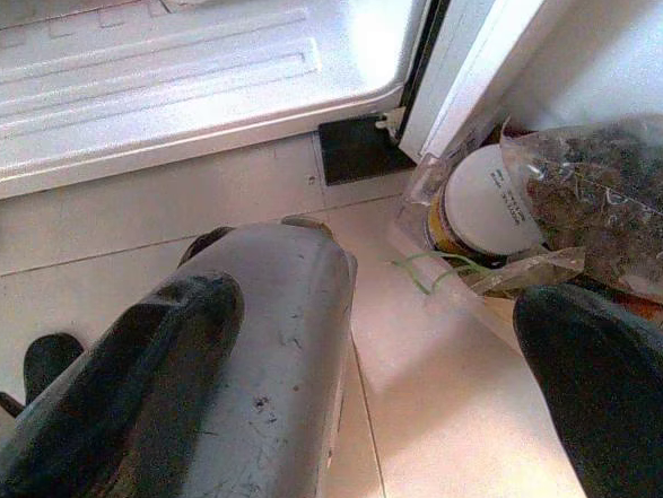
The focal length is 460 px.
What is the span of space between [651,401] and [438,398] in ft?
1.627

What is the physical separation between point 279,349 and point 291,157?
1.318 ft

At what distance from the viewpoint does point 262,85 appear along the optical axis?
0.441m

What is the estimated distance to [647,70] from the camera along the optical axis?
0.264 metres

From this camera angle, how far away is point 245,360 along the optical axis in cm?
10.6

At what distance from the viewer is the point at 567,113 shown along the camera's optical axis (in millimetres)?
347

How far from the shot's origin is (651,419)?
0.208 feet

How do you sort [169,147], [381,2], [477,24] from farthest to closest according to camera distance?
[169,147] > [381,2] > [477,24]

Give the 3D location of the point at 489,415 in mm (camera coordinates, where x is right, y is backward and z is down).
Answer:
(182, -523, 191)

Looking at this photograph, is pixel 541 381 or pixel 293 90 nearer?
pixel 541 381

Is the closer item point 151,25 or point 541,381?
point 541,381

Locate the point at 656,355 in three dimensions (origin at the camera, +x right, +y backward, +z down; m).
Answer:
(0.047, -0.066, 0.015)

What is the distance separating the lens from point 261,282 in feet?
0.441

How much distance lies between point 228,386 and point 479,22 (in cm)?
25.2

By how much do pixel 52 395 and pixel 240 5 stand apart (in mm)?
406

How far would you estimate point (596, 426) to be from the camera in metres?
0.075

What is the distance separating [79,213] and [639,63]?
1.781ft

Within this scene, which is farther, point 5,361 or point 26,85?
point 5,361

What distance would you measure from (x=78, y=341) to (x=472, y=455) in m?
0.485

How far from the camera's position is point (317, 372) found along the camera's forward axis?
4.53 inches

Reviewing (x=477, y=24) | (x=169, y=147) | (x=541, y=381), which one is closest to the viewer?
(x=541, y=381)

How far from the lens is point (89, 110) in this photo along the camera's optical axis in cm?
42.8

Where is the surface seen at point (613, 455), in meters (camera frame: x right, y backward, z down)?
(0.044, -0.071, 0.032)
